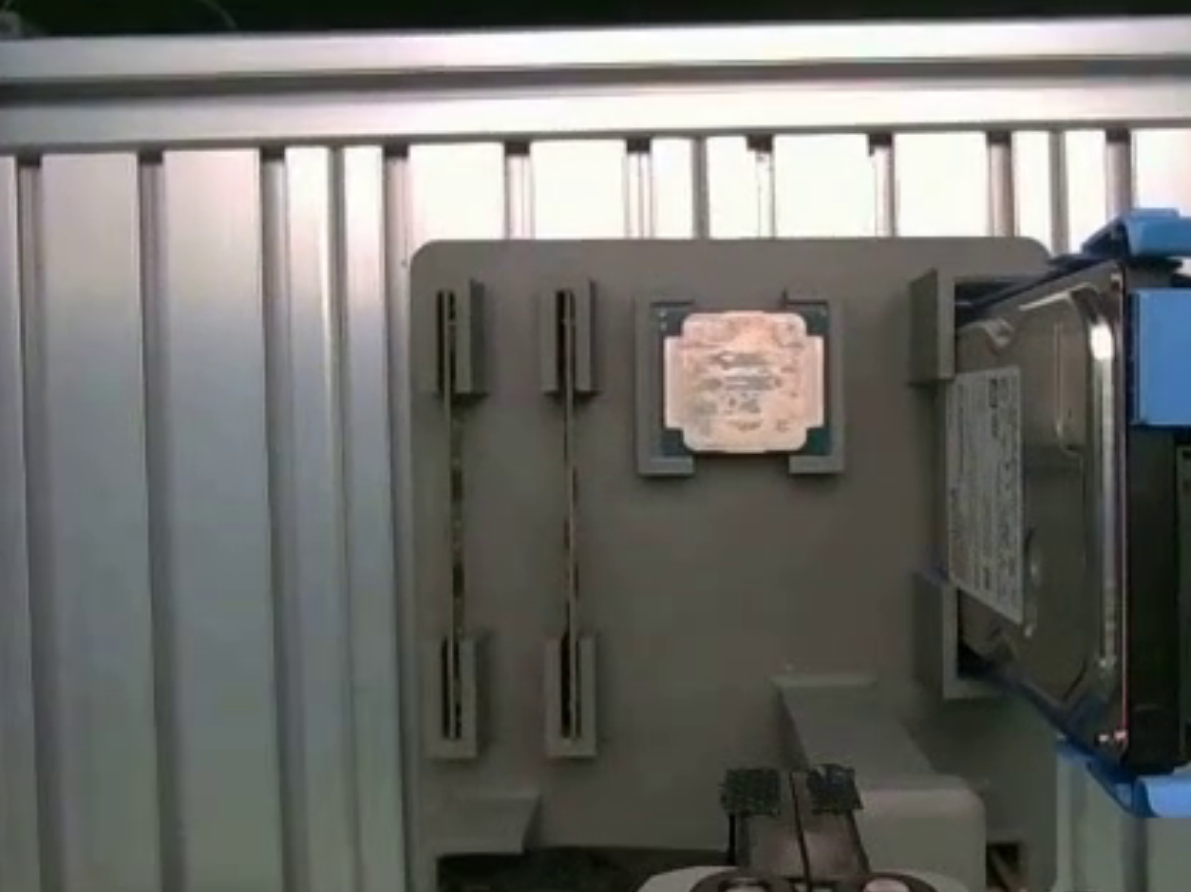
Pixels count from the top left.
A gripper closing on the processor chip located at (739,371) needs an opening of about 48 millimeters.
